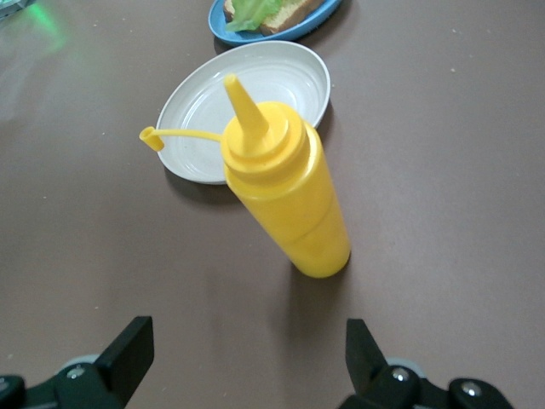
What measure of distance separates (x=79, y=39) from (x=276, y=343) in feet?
2.259

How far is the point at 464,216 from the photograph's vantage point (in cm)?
24.2

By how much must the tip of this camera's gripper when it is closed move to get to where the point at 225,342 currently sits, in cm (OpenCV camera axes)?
(-2.7, 4.6, 8.9)

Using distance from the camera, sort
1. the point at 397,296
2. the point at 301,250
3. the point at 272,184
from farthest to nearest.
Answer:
1. the point at 397,296
2. the point at 301,250
3. the point at 272,184

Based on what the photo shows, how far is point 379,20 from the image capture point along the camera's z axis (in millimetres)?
383

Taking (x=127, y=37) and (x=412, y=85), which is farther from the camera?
(x=127, y=37)

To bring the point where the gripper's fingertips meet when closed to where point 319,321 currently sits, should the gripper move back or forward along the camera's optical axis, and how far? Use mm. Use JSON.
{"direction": "forward", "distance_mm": 74}

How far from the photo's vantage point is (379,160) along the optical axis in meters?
0.289

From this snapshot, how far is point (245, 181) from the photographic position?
14.0 centimetres

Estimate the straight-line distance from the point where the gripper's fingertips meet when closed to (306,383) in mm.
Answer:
89

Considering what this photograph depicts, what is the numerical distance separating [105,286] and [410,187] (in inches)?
11.62

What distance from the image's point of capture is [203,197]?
0.333 m

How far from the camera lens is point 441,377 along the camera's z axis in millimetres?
198

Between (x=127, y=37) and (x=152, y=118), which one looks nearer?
(x=152, y=118)

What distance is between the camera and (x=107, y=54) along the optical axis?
22.12 inches

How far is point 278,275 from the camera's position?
266mm

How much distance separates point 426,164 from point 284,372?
0.197 metres

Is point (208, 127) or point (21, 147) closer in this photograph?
point (208, 127)

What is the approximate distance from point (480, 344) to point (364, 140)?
0.608 ft

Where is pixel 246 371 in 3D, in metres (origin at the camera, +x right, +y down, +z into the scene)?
(-0.020, 0.120, 0.238)

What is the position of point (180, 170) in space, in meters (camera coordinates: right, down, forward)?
(-0.095, -0.035, 0.329)

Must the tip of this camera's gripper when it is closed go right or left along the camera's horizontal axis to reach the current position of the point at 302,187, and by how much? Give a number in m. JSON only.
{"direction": "right", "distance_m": 0.023}

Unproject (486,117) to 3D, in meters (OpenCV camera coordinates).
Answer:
(0.180, -0.075, 0.277)

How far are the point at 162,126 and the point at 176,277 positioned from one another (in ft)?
0.581

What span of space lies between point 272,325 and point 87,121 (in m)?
0.414

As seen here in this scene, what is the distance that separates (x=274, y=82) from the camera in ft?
1.227

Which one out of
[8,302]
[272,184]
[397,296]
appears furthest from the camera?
[8,302]
